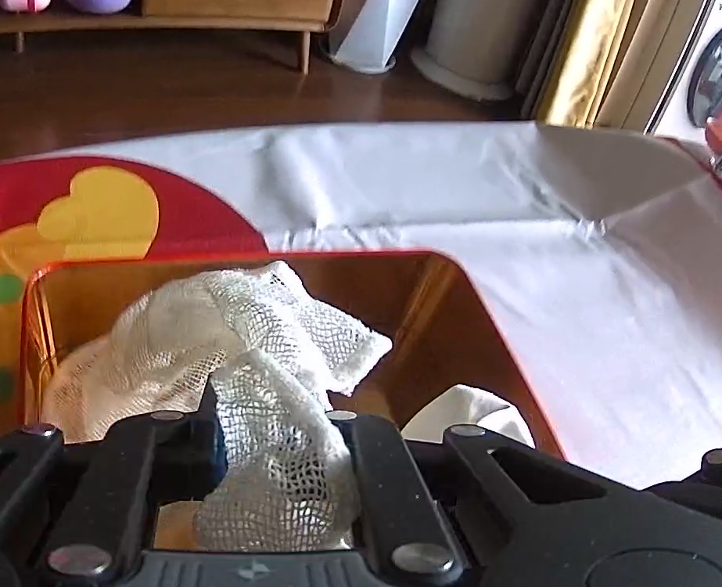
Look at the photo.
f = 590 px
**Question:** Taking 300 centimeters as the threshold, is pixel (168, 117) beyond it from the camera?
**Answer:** no

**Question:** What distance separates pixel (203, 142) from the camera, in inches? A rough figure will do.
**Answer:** around 14 inches

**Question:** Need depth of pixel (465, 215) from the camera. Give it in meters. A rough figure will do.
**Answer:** around 0.39 meters

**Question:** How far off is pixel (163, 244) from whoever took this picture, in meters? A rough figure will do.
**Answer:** around 0.29 meters

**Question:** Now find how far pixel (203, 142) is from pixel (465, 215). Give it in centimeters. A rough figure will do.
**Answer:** around 18 centimeters

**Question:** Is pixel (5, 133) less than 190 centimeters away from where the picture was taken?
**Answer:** yes

